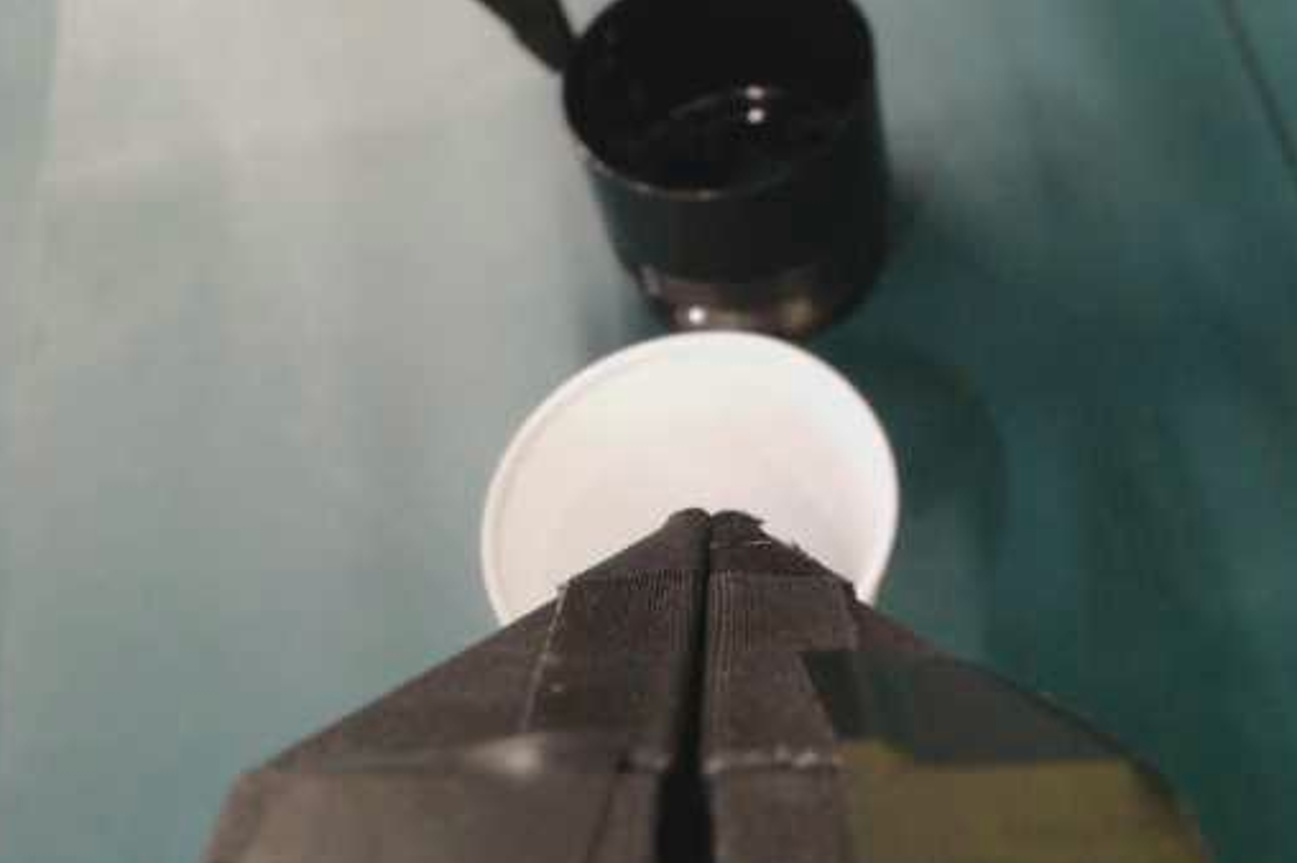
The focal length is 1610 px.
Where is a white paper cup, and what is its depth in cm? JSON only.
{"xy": [713, 422], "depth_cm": 32.8}
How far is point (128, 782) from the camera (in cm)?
36.6
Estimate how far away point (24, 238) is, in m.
0.46
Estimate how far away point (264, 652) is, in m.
0.38
